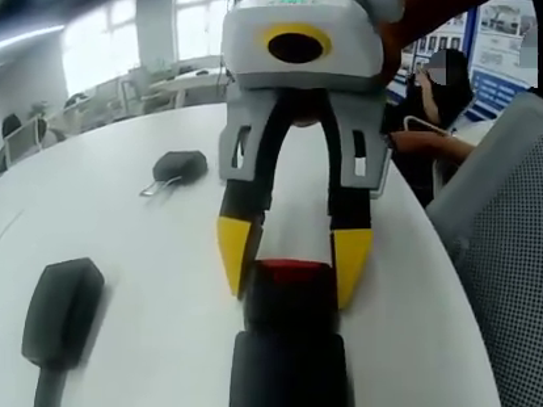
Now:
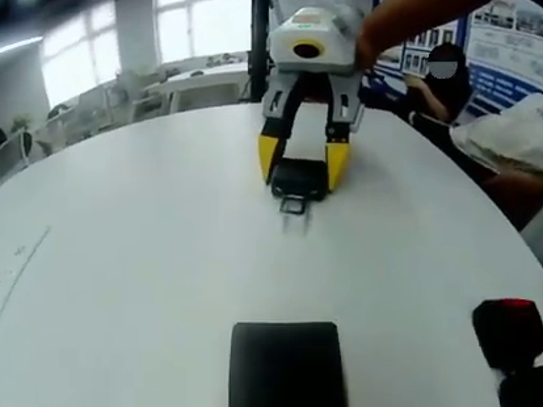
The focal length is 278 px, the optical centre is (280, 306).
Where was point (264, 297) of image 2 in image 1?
[101, 252]
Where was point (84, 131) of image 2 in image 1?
[99, 121]
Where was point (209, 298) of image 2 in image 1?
[75, 253]
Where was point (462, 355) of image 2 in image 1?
[225, 304]
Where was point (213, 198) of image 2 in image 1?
[118, 186]
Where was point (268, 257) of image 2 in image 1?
[120, 226]
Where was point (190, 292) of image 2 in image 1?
[68, 249]
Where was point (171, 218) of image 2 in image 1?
[86, 202]
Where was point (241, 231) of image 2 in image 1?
[118, 209]
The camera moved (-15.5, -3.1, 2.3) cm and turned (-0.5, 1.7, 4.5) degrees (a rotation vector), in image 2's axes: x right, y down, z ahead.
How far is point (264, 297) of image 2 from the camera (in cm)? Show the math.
In image 1: (101, 252)
Lens distortion: too large to triangulate
Depth by eye ≈ 17.5 cm
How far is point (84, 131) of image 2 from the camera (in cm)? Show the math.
In image 1: (99, 121)
Lens distortion: too large to triangulate
Depth by eye ≈ 228.8 cm
